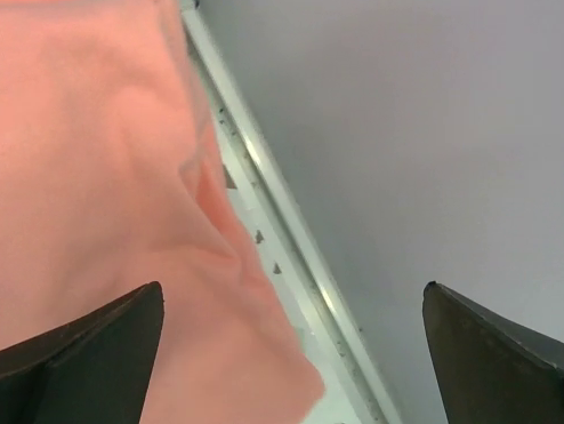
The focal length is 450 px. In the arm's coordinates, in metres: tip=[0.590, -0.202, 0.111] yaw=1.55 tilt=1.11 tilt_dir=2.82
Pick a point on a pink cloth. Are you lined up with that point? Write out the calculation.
Pink cloth: pixel (74, 188)
Going straight down, the gripper lands at: (215, 298)
Error right in the picture: about -0.063 m
Error up in the picture: about 0.043 m
Picture right, in the arm's axes = (cos(yaw), sin(yaw)) = (cos(1.55), sin(1.55)) = (0.021, 1.000)
Picture up, in the arm's axes = (-sin(yaw), cos(yaw)) = (-1.000, 0.021)
Move = error right * picture right + error up * picture up = -0.063 * (0.021, 1.000) + 0.043 * (-1.000, 0.021) = (-0.044, -0.062) m
New position = tip + move = (0.590, -0.202) + (-0.044, -0.062) = (0.546, -0.264) m
Length of the move = sqrt((-0.044)^2 + (-0.062)^2) = 0.076 m
Lined up (within 0.02 m)? 0.076 >= 0.02, so no
